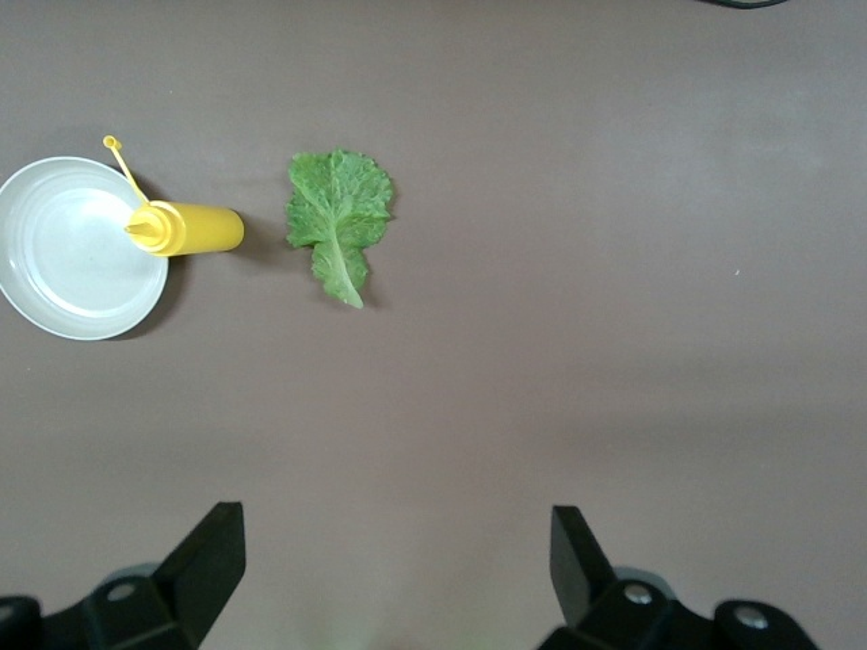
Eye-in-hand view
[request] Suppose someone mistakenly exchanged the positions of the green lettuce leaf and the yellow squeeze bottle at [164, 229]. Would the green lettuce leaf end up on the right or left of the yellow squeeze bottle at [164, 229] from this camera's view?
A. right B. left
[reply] B
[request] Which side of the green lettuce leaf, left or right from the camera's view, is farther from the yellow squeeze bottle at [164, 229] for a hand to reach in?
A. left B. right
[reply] B
